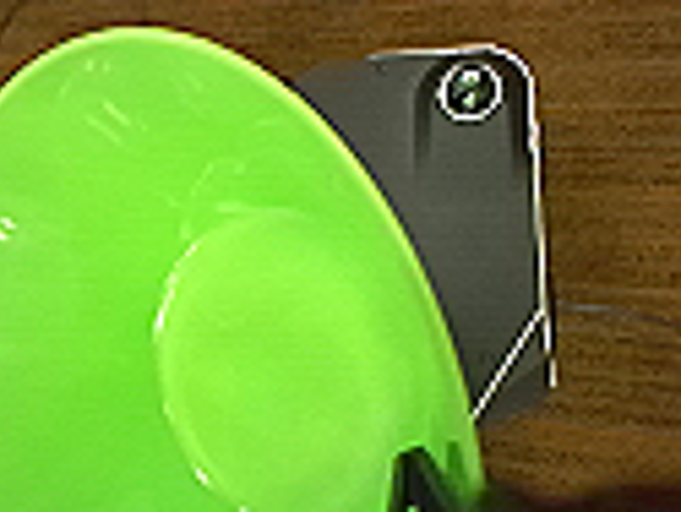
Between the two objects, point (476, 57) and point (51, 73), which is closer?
point (51, 73)

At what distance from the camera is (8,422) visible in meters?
0.170

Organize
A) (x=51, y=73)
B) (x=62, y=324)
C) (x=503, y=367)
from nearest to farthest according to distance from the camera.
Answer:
(x=51, y=73), (x=62, y=324), (x=503, y=367)

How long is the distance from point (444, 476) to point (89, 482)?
0.418 ft

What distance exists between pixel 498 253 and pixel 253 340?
0.304 m

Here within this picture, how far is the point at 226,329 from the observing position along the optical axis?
0.580 ft

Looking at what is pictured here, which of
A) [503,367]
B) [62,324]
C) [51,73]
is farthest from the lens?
[503,367]

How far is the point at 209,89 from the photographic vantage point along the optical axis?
135 millimetres

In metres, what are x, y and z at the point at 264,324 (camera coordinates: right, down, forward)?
(-0.026, 0.024, 0.171)

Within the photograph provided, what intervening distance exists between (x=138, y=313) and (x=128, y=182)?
5.0 centimetres

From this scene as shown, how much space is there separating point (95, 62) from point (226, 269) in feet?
0.248

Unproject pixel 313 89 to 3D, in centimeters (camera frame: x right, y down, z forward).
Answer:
(-2.8, -17.3, 51.4)

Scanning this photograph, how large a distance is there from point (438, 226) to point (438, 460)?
33.4cm

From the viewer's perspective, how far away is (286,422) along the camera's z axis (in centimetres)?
16.7

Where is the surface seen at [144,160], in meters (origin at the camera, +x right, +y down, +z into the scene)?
(-0.066, -0.032, 0.168)

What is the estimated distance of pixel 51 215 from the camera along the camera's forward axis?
17.2 cm

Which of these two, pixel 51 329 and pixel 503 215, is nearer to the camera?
pixel 51 329

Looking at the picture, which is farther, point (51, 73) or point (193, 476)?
point (193, 476)

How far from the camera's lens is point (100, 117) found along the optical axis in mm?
157

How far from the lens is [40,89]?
14.9 centimetres

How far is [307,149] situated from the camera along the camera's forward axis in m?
0.126

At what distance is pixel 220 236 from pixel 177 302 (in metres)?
0.031

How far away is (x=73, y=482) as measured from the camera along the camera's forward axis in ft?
0.558
